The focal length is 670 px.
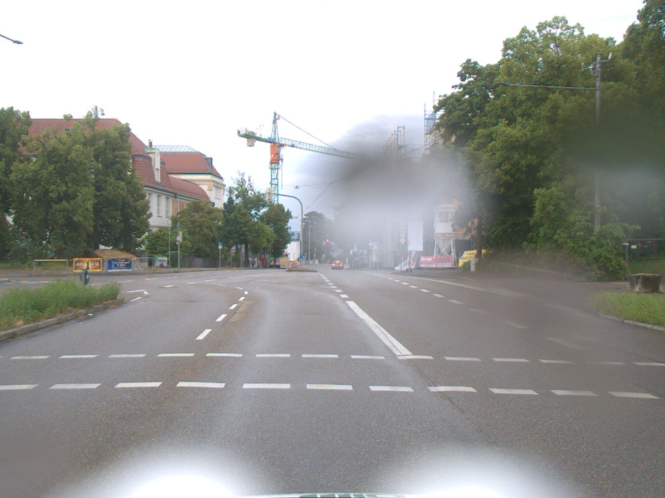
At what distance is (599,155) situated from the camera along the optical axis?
34.6 meters

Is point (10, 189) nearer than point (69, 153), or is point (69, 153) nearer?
point (69, 153)

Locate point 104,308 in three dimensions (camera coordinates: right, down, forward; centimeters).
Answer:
(-594, 149, 1738)

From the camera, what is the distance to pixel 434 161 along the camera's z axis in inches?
2093

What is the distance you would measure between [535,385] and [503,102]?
36.9 metres

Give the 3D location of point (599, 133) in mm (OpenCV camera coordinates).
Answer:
(13659, -5644, 34573)

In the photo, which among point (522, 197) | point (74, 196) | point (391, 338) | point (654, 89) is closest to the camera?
point (391, 338)

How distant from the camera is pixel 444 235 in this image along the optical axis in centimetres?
7117

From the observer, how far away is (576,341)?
12.3m

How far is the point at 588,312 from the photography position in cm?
1811

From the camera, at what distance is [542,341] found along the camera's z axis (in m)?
12.2

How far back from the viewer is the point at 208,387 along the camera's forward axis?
733cm

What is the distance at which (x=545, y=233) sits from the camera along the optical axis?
125 feet

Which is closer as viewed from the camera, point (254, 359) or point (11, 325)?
point (254, 359)

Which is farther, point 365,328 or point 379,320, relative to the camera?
point 379,320

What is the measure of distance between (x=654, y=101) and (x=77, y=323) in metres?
17.7

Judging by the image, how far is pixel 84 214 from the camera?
169 ft

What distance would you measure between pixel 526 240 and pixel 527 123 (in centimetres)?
643

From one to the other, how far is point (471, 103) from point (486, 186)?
29.0ft

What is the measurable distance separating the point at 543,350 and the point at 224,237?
68.2m

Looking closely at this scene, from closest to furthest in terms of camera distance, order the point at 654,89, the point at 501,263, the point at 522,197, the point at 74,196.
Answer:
the point at 654,89 < the point at 522,197 < the point at 501,263 < the point at 74,196

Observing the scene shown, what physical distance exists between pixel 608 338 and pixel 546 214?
77.5 ft

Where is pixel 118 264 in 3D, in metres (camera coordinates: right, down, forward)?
(-14.98, 1.02, 46.69)
